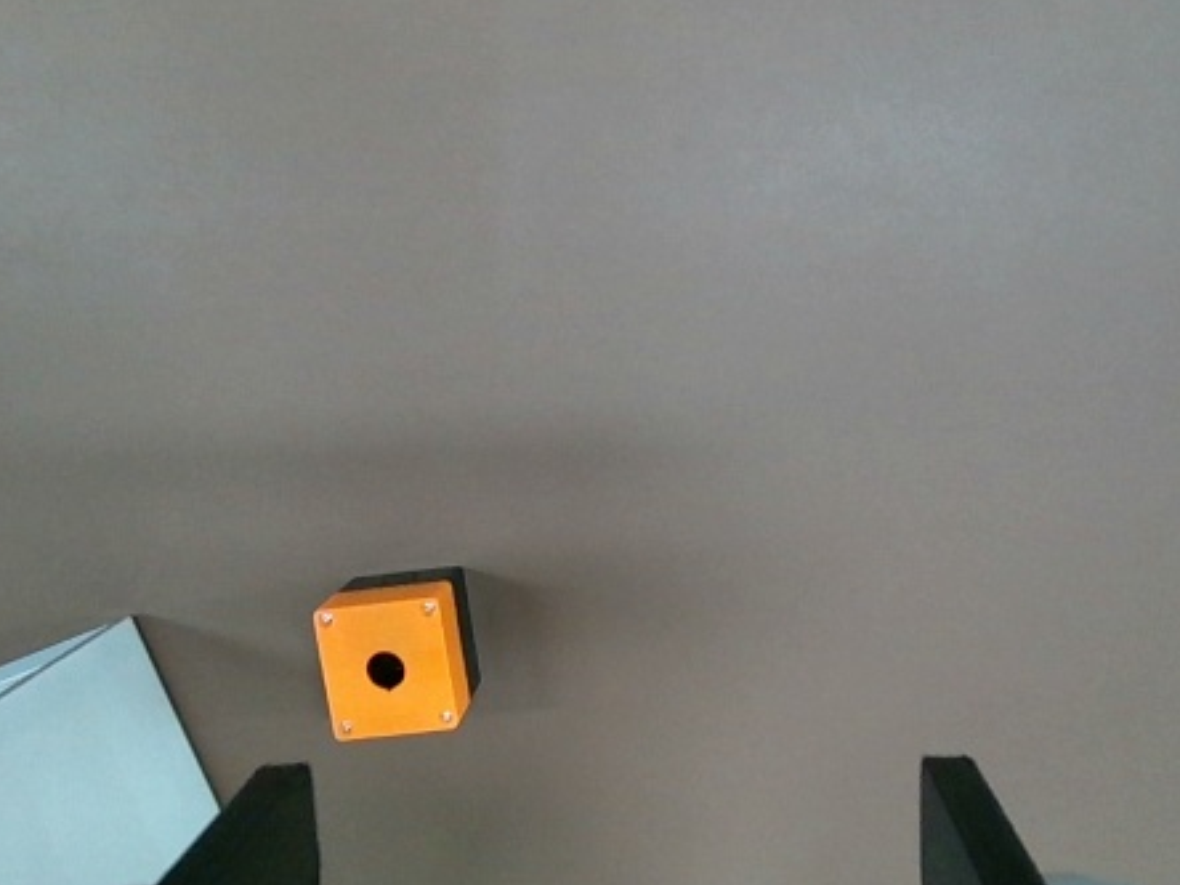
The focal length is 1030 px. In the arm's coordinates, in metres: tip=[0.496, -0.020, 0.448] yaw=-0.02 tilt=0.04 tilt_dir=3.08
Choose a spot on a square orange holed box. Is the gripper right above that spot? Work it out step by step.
Square orange holed box: at (394, 636)
Going straight down, the gripper lands at: (694, 413)
Gap right in the picture ≈ -0.168 m
Gap up in the picture ≈ -0.115 m
Picture right, in the arm's axes = (cos(yaw), sin(yaw)) = (cos(-0.02), sin(-0.02)) = (1.000, -0.020)
Picture up, in the arm's axes = (-sin(yaw), cos(yaw)) = (0.020, 1.000)
Move = gap right * picture right + gap up * picture up = -0.168 * (1.000, -0.020) + (-0.115) * (0.020, 1.000) = (-0.170, -0.112) m
Goal = tip + move = (0.496, -0.020) + (-0.170, -0.112) = (0.326, -0.132) m
Distance to move = sqrt((-0.170)^2 + (-0.112)^2) = 0.204 m
Lined up (within 0.02 m)? 0.204 >= 0.02, so no
